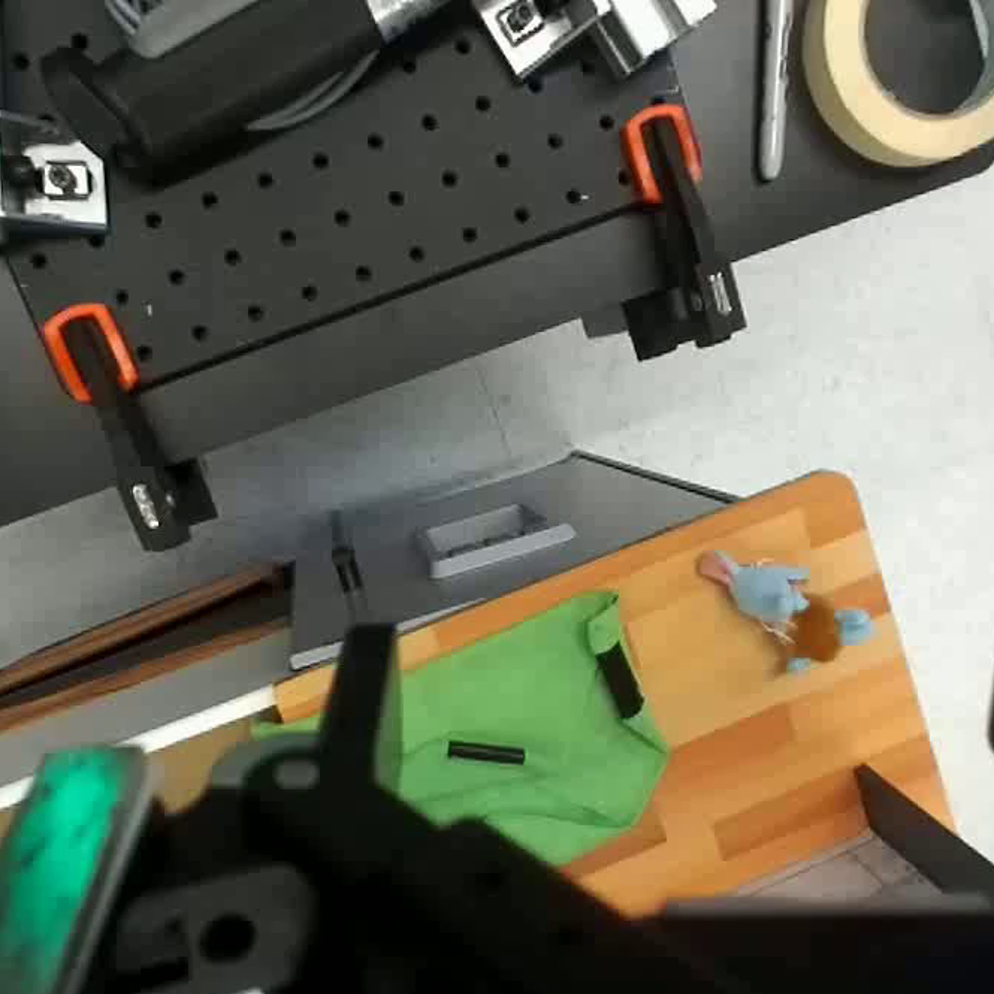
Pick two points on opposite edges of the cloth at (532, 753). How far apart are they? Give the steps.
Real size: about 14.8 cm
Endpoints: (483, 642), (578, 856)
Apparent size = sqrt((578 - 483)^2 + (856 - 642)^2) = 234 px
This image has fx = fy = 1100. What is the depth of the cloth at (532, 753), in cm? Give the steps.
Depth = focal length * real size / apparent size = 1100 * 14.8 / 234 = 69.6 cm
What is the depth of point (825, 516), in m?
0.715
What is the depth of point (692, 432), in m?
1.280
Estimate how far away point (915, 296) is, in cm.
129.6
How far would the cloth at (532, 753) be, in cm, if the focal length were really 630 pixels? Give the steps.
Depth = focal length * real size / apparent size = 630 * 14.8 / 234 = 39.8 cm
